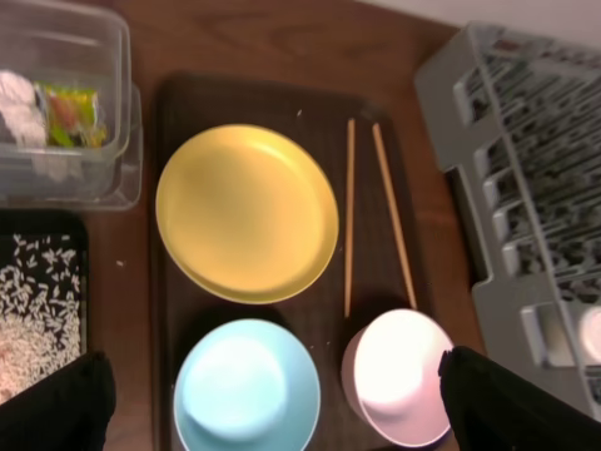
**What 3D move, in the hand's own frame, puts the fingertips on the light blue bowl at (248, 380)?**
Left 0.9 in, down 8.2 in, forward 7.6 in.

